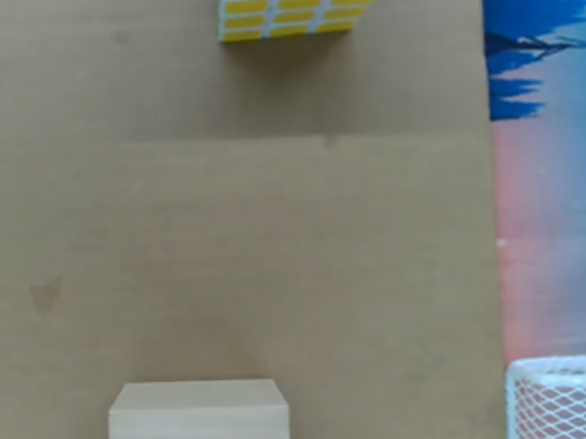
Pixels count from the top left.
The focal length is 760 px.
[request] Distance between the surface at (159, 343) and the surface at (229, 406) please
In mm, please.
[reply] 86
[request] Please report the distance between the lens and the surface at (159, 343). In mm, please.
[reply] 310
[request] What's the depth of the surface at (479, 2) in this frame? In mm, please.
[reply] 329
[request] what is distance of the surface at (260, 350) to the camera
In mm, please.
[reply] 315
